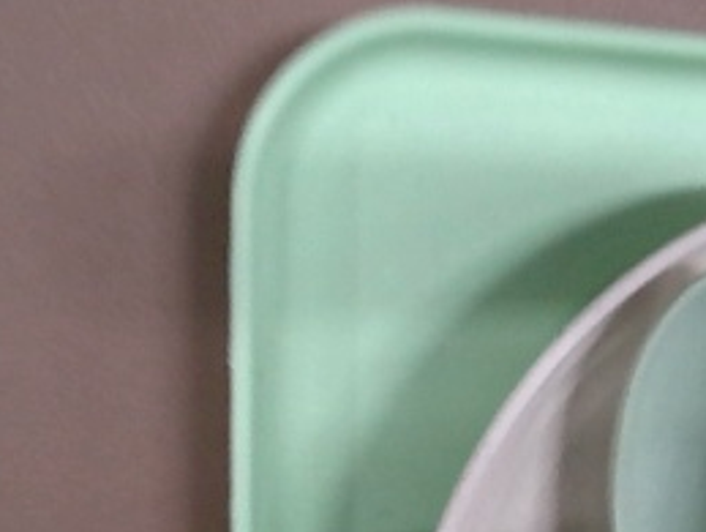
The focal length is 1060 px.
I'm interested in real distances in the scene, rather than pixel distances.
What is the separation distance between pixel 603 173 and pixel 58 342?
0.10 metres

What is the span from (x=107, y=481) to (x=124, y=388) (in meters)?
0.02

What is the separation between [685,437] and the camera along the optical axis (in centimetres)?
18.4

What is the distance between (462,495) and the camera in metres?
0.16

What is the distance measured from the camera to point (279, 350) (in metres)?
0.18

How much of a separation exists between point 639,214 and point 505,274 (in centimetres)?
3.0

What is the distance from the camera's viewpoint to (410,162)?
187mm

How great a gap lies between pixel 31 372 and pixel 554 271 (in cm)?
9.3

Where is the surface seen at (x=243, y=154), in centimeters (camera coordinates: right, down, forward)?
(-1.7, -1.8, 17.4)

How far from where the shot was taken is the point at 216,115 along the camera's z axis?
0.614 ft

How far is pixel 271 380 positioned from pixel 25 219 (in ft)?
0.15

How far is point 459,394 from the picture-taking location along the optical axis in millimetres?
191

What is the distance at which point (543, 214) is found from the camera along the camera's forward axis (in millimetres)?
194

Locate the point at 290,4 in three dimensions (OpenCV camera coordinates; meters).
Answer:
(-0.010, -0.045, 0.189)

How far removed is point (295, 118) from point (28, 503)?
0.257 feet

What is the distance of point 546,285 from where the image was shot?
0.640 feet

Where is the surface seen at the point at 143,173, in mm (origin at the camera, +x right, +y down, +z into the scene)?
(-34, -15, 185)

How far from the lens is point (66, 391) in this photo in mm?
184
